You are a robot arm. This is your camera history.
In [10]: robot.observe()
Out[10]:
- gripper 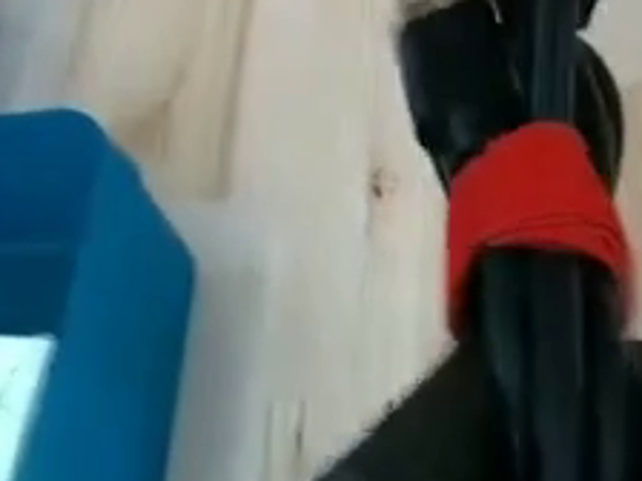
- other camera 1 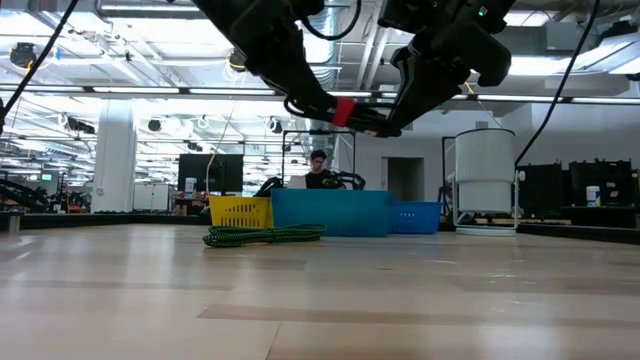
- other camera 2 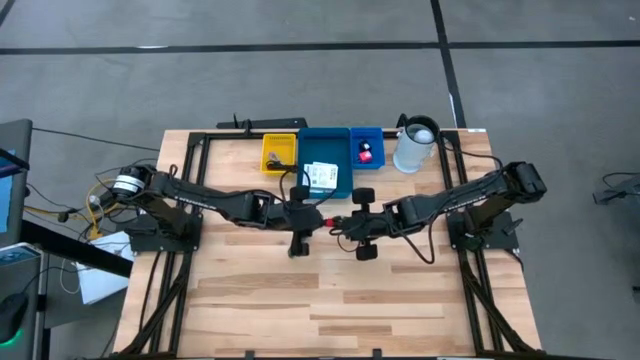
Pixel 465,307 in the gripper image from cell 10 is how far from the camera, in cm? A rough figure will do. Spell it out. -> ten centimetres
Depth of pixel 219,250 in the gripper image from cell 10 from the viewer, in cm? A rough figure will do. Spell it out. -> thirty-one centimetres
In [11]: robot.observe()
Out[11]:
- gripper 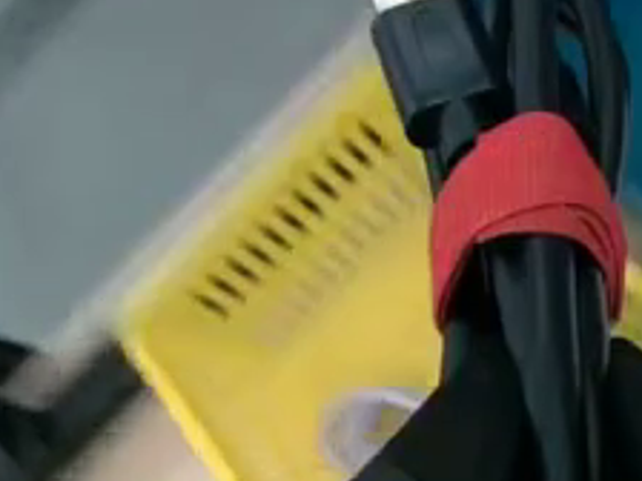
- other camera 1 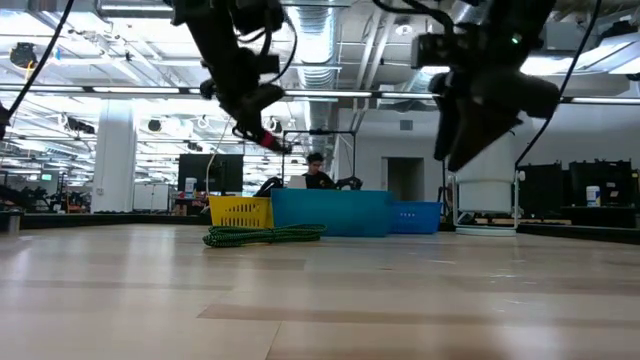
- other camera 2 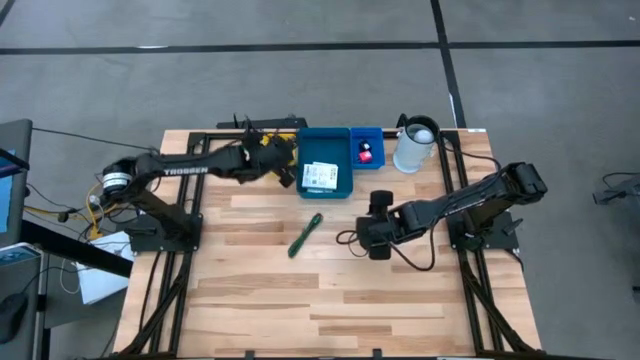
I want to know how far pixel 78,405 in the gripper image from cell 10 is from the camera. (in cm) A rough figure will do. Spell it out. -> twenty-four centimetres
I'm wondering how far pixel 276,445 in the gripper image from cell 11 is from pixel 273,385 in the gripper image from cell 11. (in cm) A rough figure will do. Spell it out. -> three centimetres
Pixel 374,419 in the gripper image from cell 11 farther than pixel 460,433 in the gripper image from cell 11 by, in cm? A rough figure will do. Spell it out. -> twenty centimetres
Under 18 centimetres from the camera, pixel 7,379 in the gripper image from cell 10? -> no
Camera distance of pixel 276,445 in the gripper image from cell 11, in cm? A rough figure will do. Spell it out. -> twenty-seven centimetres
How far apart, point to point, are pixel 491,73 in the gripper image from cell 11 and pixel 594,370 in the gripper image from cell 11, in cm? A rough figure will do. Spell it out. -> four centimetres
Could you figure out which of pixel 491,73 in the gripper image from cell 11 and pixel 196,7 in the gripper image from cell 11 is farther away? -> pixel 196,7 in the gripper image from cell 11
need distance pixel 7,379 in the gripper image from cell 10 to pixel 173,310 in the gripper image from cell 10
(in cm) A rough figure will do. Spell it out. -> five centimetres
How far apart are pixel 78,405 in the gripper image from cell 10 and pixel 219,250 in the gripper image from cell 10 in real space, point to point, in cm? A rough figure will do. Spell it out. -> eight centimetres
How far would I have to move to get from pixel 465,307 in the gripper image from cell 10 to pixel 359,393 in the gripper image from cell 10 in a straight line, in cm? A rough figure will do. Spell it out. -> eighteen centimetres
